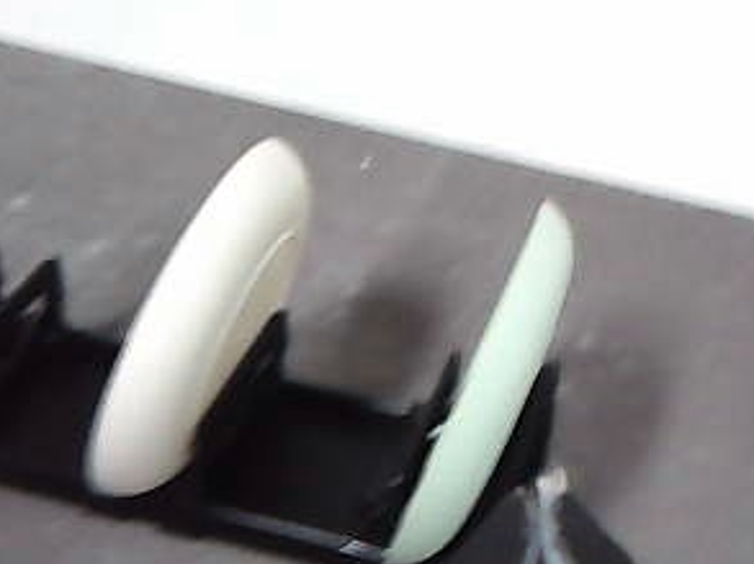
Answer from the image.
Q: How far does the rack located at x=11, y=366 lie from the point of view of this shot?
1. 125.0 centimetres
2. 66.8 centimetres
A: 2.
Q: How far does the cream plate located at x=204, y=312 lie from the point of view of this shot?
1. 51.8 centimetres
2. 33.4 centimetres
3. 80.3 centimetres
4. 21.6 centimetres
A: 1.
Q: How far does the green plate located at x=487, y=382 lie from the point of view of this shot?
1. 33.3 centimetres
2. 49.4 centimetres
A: 2.
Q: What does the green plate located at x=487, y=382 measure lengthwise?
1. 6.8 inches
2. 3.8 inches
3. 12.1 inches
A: 1.
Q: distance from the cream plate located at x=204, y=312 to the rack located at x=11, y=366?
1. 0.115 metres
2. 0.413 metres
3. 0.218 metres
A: 3.
